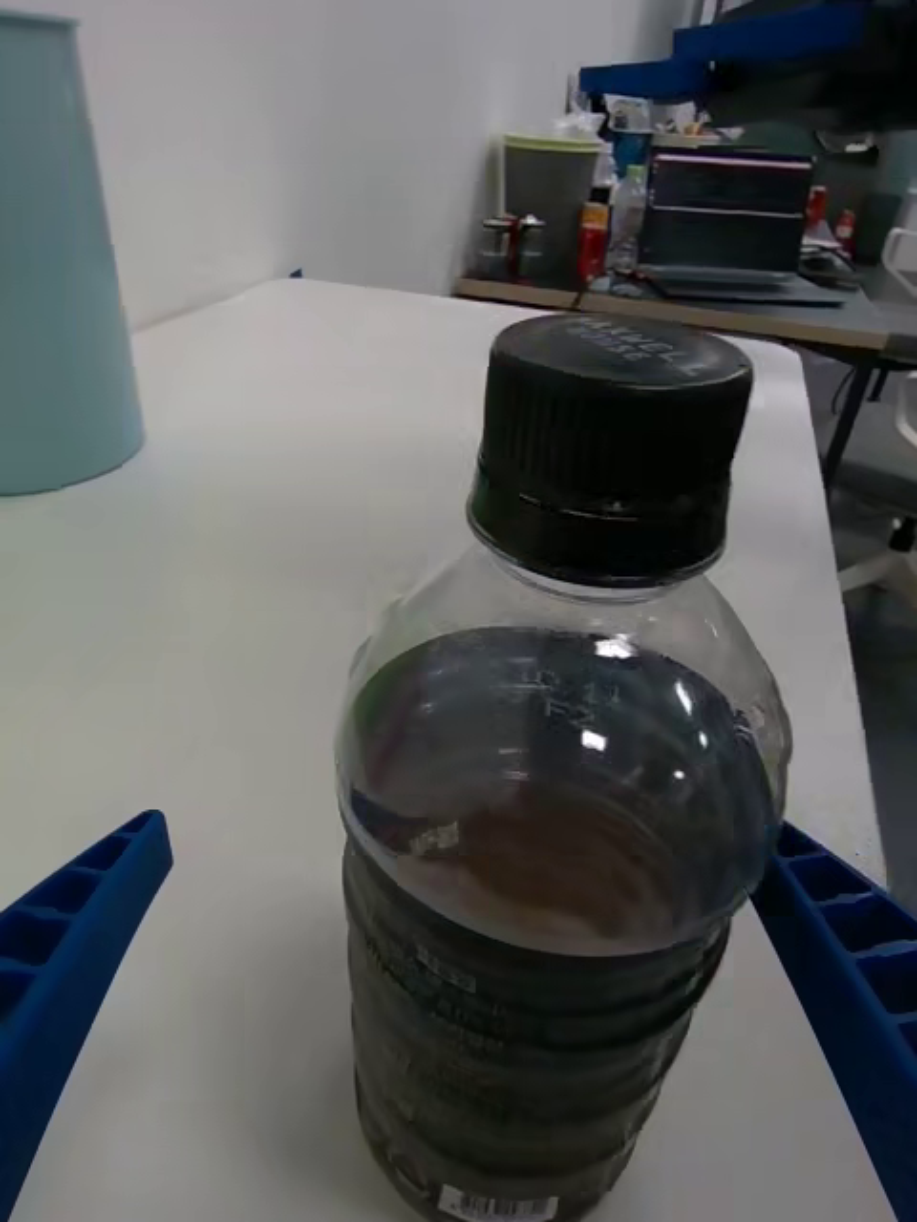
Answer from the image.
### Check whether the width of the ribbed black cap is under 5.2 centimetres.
Yes

